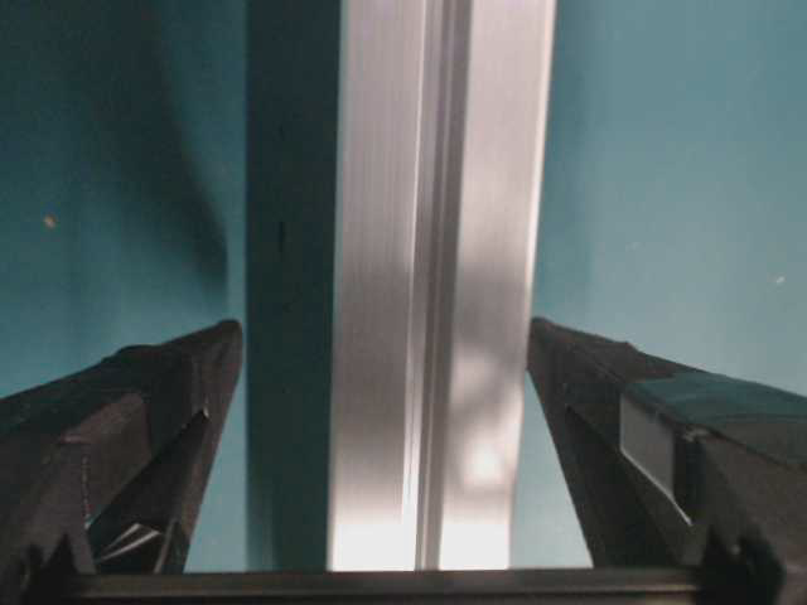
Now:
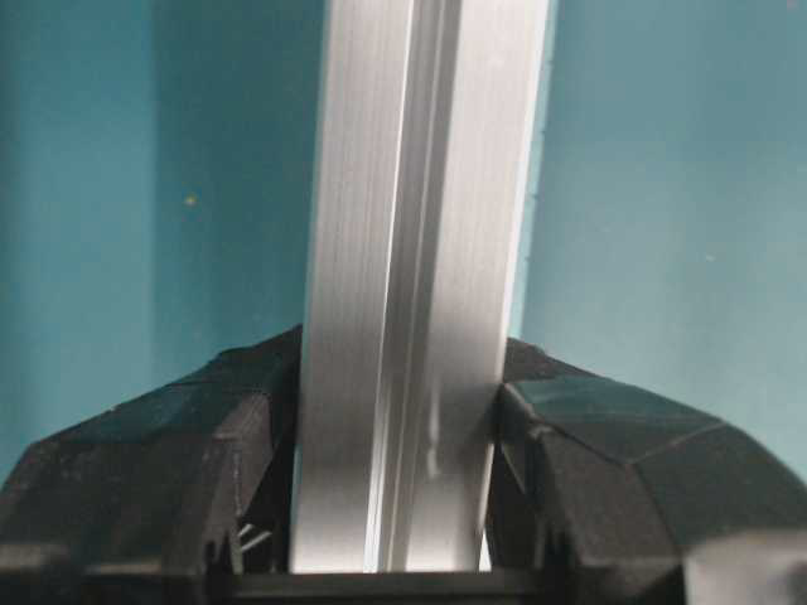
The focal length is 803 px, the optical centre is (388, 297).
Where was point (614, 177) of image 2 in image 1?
[624, 129]
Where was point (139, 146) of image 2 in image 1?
out of view
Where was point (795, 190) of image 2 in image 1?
out of view
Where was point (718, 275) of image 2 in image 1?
[773, 262]
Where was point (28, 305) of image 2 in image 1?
out of view
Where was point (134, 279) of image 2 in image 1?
out of view
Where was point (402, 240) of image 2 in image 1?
moved
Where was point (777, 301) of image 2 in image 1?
out of view
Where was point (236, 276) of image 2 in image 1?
[100, 291]
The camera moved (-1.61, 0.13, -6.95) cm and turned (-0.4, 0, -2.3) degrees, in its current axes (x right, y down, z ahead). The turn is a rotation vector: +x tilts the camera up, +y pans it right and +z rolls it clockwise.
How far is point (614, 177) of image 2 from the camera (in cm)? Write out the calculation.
Match in image 1: (624, 129)
Lens distortion: small
Without the rotation = (624, 129) rotated by (0.4, 0, 2.3) degrees = (631, 133)
Shift in y = 133 - 177 = -44 px
Pixels from centre = 133 - 297 = -164 px
Depth = (focal length × move down - pixels from centre × move ahead) / shift = (803 × 0.13 - (-164) × (-6.95)) / (-44) = (104.39 - 1139.8) / (-44) = -1035.41 / (-44) = 23.5 cm
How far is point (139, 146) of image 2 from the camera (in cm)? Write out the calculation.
Match in image 1: out of view, so can't triangulate
Depth by eye ≈ 23.6 cm
